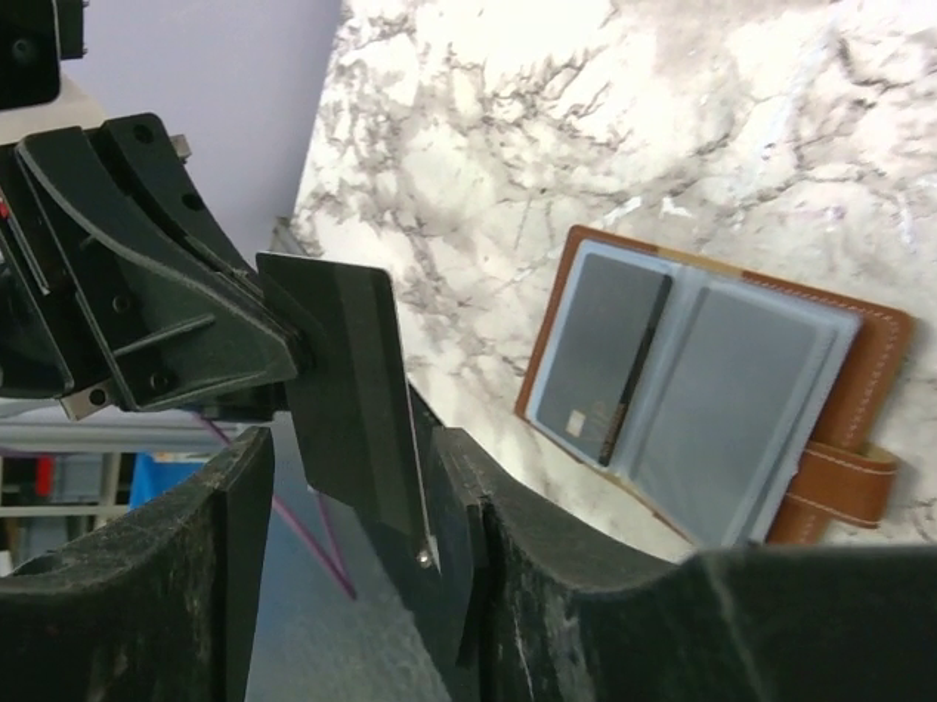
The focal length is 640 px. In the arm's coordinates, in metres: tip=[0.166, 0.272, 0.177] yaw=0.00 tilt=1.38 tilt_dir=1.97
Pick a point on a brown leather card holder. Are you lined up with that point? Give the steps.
Brown leather card holder: at (846, 473)
Where the gripper would land if it went straight down: (754, 459)
Gap right in the picture ≈ 0.027 m
Gap up in the picture ≈ -0.007 m
Picture right, in the arm's axes = (cos(yaw), sin(yaw)) = (cos(0.00), sin(0.00)) = (1.000, 0.000)
Picture up, in the arm's axes = (-sin(yaw), cos(yaw)) = (0.000, 1.000)
Move = gap right · picture right + gap up · picture up = 0.027 · (1.000, 0.000) + (-0.007) · (0.000, 1.000) = (0.027, -0.007) m
New position = tip + move = (0.166, 0.272) + (0.027, -0.007) = (0.193, 0.265) m
Distance to move = √(0.027² + (-0.007)²) = 0.028 m
Lined up (within 0.02 m)? 0.028 ≥ 0.02, so no
